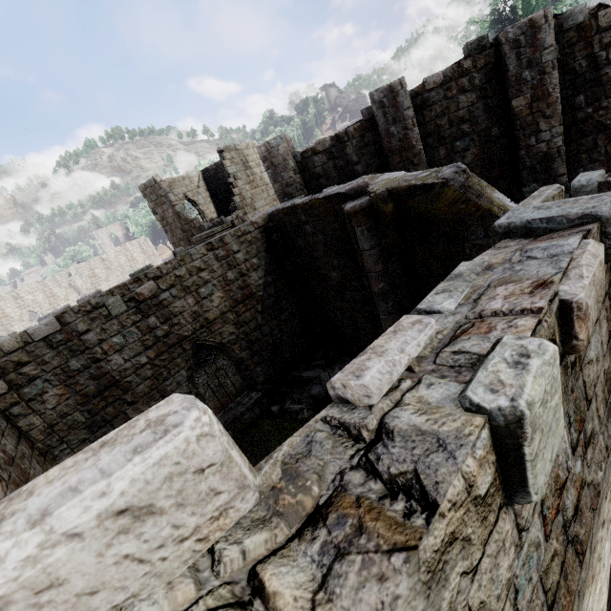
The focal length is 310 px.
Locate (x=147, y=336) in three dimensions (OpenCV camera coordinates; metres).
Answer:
(-4.67, 0.92, 9.04)

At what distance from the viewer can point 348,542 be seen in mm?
837

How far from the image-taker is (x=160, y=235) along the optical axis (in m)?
59.0

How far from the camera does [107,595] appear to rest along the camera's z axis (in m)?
0.74

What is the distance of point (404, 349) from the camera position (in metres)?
1.44

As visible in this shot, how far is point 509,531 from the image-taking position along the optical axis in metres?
1.16

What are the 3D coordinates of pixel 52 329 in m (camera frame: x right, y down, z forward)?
(-6.35, 0.61, 7.68)

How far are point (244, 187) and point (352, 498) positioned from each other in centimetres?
2090

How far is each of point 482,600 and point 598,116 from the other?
589 inches

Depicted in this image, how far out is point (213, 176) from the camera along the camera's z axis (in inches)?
936

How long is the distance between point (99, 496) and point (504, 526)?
1.34m

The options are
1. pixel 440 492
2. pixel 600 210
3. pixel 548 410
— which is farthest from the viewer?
pixel 600 210

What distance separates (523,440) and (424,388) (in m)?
0.36

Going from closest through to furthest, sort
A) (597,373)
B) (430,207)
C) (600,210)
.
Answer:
(600,210) < (597,373) < (430,207)

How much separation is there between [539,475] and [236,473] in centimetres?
104

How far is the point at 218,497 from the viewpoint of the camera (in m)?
0.89

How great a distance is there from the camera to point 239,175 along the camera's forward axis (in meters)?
19.4

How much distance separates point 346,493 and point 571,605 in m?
2.15

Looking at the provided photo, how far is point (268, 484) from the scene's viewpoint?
113 centimetres

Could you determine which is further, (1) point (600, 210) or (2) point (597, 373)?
(2) point (597, 373)

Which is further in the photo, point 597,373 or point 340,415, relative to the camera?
point 597,373

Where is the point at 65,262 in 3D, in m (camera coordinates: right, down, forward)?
(-47.40, -8.58, 60.31)

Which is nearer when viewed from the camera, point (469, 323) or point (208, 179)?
point (469, 323)
